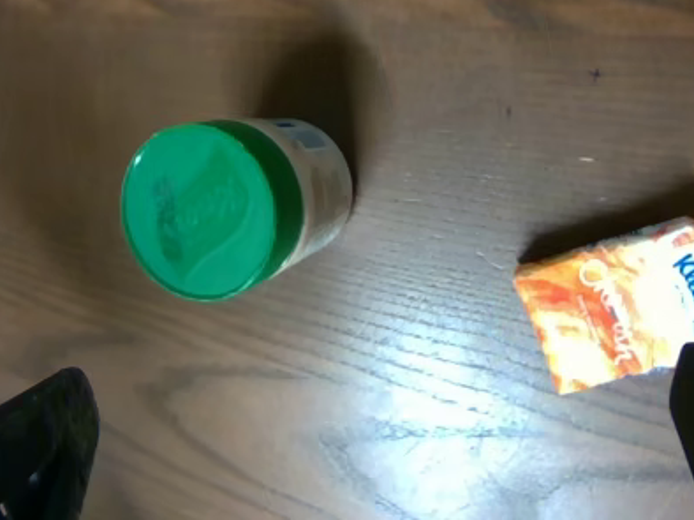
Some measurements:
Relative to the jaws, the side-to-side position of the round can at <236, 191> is 4.7 cm left.
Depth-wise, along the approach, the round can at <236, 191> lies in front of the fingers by 11.0 cm.
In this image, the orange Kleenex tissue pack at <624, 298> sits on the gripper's right.
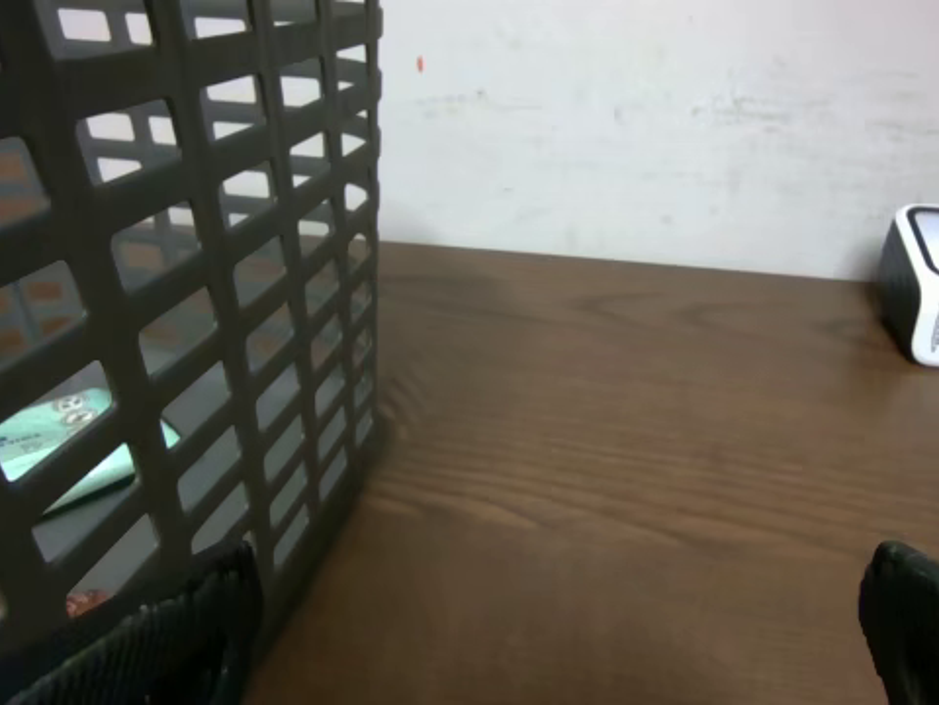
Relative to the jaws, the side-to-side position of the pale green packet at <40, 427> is 24.7 cm left.
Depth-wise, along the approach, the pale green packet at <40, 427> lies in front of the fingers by 18.3 cm.
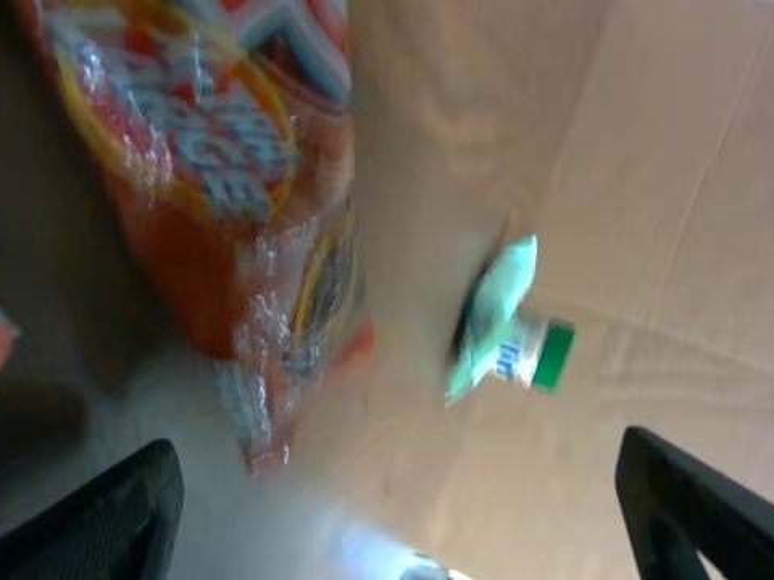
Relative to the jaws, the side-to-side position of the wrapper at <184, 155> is 2.6 cm left.
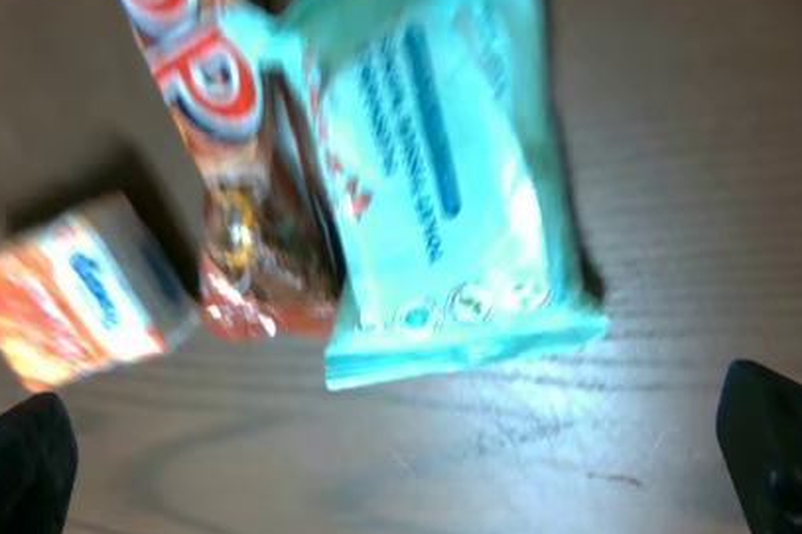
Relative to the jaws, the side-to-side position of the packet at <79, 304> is 9.8 cm left.
